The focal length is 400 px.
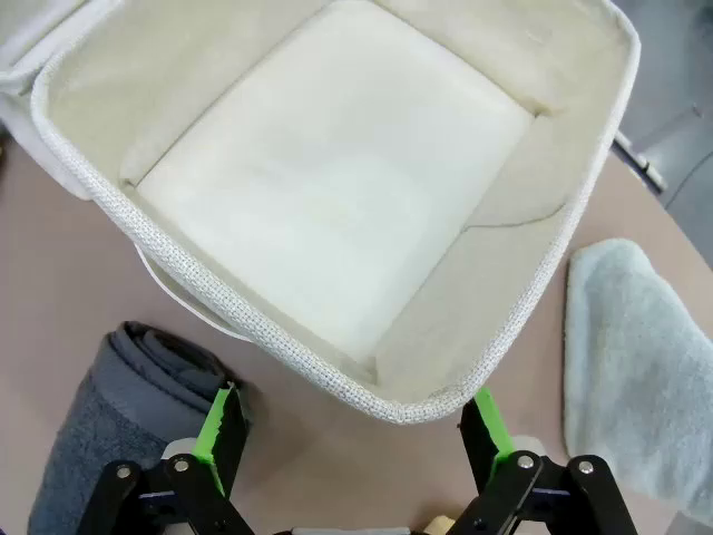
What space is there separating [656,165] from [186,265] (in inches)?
72.98

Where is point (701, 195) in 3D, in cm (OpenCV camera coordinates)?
(154.9, -36.3, 130.9)

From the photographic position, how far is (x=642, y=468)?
0.19 metres

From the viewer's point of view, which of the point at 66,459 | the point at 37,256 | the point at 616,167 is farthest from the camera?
the point at 616,167

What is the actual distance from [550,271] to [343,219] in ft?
0.51

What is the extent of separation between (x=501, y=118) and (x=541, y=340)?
179 millimetres

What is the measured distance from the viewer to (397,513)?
23.8 centimetres

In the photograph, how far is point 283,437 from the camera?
0.24 m

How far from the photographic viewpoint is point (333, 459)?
9.40 inches

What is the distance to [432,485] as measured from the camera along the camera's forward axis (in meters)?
0.24

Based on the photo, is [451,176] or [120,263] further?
[451,176]

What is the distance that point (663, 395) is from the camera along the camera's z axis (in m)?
0.19

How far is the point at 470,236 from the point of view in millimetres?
248

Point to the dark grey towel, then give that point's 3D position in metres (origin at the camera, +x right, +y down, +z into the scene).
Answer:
(124, 402), at (-0.108, 0.059, 0.159)

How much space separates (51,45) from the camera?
0.820 ft

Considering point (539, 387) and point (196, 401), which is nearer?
point (196, 401)

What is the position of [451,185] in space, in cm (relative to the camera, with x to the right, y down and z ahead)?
(6.8, -6.5, 28.0)

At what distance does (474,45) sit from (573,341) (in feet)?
0.80
